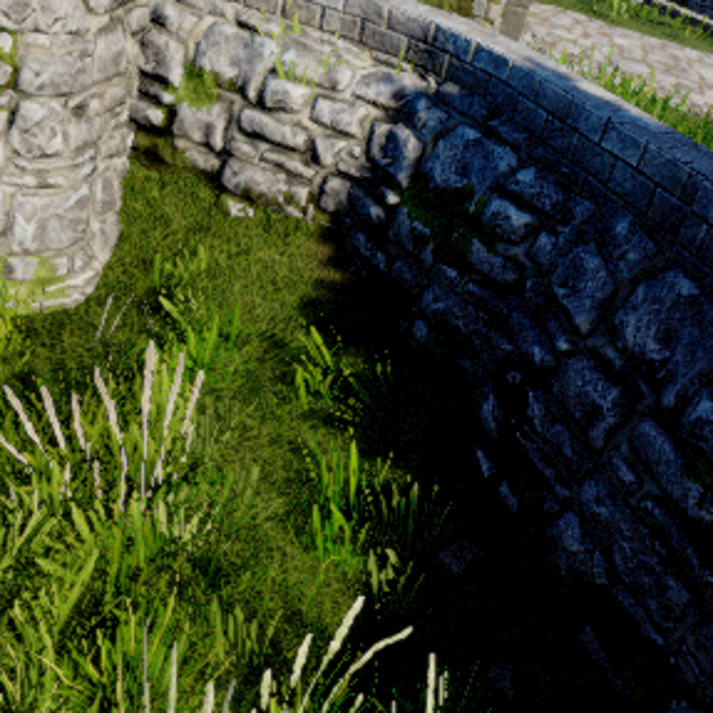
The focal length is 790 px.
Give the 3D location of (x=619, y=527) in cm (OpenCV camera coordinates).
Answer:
(130, 81, 396)

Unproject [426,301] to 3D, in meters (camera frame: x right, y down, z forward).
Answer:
(0.49, -0.40, 5.42)

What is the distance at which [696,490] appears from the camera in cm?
357

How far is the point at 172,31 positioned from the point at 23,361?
2859 millimetres

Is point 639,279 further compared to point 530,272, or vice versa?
point 530,272

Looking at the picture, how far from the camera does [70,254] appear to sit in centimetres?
620

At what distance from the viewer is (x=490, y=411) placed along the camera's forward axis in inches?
197

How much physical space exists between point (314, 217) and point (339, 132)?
71 centimetres

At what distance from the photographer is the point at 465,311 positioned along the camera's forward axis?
16.9 feet

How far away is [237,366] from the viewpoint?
18.9 ft

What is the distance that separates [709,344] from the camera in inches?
147

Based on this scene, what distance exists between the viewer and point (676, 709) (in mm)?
3757

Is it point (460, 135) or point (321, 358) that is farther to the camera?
point (321, 358)

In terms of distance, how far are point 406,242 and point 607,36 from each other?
22.6 feet

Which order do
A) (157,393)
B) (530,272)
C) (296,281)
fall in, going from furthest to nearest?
(296,281) → (157,393) → (530,272)

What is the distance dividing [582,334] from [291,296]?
2550 millimetres

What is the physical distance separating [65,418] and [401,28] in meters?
3.71

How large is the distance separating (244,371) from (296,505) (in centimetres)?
122

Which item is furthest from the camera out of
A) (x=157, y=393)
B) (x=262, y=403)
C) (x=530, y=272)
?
(x=262, y=403)

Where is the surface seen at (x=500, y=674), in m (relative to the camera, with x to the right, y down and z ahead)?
(0.76, 1.60, 4.31)

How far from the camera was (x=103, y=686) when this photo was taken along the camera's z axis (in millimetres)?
4067

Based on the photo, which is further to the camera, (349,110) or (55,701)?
(349,110)

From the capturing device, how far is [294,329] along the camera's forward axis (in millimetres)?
6066
